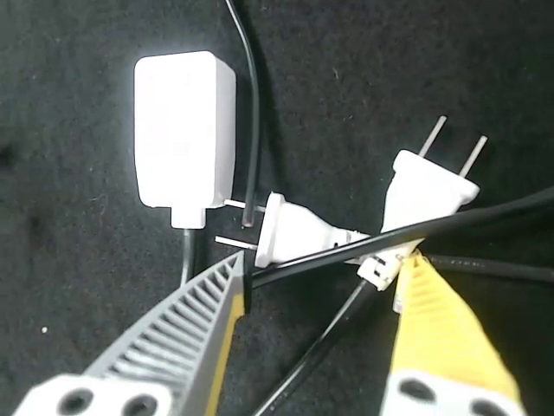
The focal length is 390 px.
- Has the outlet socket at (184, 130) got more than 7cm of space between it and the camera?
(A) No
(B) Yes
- B
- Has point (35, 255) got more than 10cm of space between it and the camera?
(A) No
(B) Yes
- B
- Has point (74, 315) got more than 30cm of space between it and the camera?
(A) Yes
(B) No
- B
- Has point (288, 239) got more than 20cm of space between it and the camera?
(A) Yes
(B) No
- B
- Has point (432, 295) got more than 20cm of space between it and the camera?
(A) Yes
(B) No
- B
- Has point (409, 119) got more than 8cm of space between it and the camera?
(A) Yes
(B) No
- A
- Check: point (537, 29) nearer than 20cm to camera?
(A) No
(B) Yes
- B
